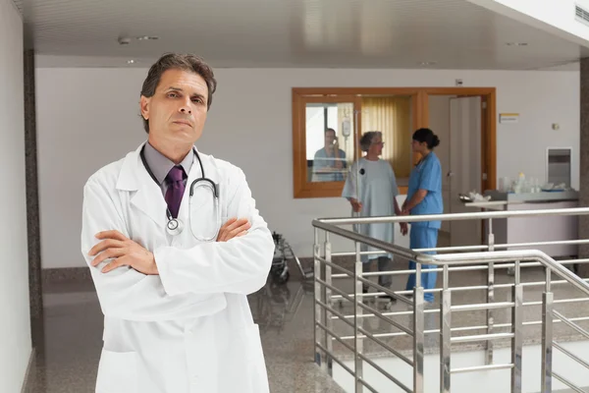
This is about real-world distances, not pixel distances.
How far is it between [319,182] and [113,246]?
725 cm

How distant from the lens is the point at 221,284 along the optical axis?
1893 mm

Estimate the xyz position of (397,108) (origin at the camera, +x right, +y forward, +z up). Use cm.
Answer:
(125, 930, 107)

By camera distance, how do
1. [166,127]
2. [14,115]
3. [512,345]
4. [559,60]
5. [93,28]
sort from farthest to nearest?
[559,60]
[93,28]
[14,115]
[512,345]
[166,127]

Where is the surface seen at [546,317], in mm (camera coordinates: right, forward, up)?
(1205, 3662, -580)

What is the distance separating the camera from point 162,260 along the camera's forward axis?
72.9 inches

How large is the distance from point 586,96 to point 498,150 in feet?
6.56

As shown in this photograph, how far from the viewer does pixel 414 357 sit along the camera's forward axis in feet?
10.8

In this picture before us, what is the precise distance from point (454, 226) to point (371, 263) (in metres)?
3.02

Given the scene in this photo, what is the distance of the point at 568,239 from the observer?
28.9 feet

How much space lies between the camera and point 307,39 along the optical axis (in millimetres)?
6535

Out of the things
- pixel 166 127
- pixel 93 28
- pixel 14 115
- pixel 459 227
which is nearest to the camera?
pixel 166 127

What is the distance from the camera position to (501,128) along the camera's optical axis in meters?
9.77

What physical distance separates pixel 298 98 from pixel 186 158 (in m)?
7.13

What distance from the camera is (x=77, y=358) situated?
5.16 metres

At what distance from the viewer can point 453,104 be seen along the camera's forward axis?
11094 millimetres

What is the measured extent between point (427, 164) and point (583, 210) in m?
1.84

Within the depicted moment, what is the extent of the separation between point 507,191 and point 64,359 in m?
5.57

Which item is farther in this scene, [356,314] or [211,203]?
[356,314]

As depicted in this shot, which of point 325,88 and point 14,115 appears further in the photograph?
point 325,88

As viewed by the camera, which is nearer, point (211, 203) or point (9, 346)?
point (211, 203)

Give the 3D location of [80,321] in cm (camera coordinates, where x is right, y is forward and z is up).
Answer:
(-179, 638, -104)

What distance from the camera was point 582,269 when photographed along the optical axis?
8125mm
